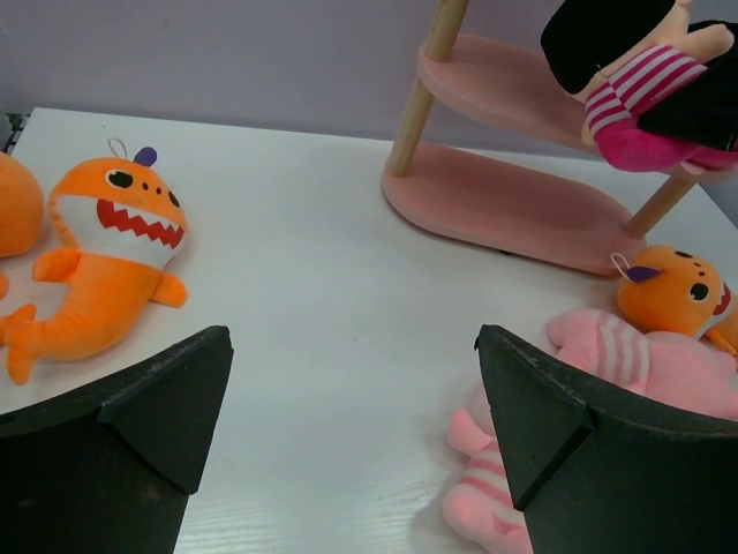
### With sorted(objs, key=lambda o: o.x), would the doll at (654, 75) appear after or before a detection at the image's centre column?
after

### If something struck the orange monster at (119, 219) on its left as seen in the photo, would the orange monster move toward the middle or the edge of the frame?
the middle

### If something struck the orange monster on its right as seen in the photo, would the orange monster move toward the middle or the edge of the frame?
the edge

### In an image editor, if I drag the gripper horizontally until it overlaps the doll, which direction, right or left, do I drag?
right

